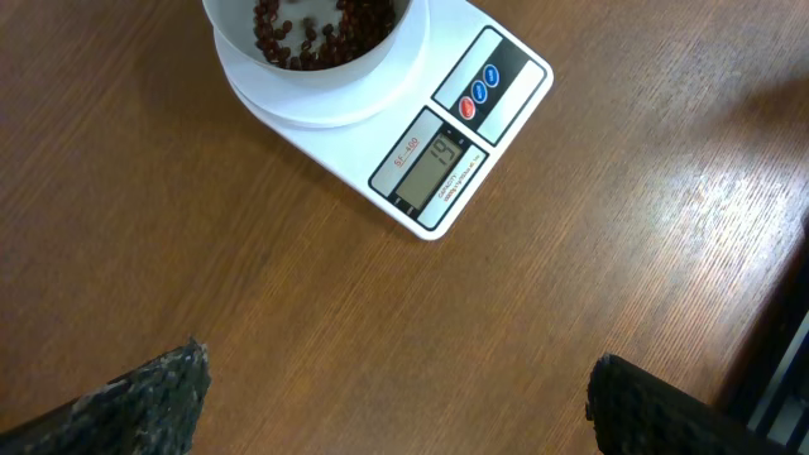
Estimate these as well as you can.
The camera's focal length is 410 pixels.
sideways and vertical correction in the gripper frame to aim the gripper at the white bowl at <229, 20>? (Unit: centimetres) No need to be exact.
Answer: Left by 10 centimetres, then up by 8 centimetres.
